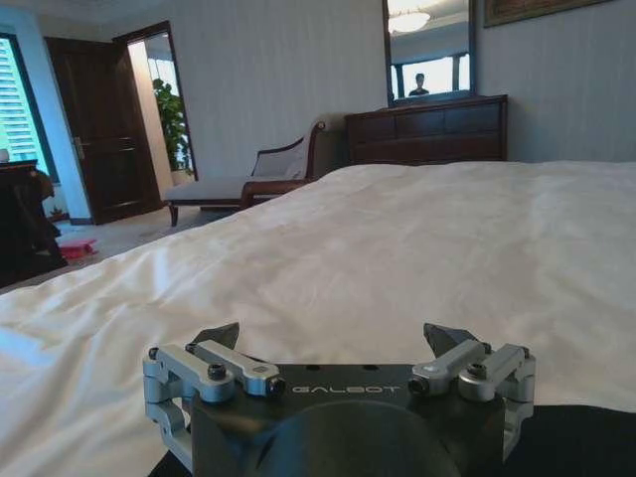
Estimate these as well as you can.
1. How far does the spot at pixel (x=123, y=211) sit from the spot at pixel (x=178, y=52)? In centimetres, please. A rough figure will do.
The distance is about 193 centimetres.
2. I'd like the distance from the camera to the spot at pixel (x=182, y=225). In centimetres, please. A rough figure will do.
It's about 386 centimetres away.
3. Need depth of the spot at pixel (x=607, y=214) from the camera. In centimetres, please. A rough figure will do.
About 55 centimetres.
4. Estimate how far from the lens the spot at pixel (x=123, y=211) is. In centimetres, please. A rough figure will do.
It's about 463 centimetres away.
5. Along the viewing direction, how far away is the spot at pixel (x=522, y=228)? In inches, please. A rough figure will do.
That's 22 inches.
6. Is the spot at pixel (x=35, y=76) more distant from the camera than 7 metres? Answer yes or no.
no
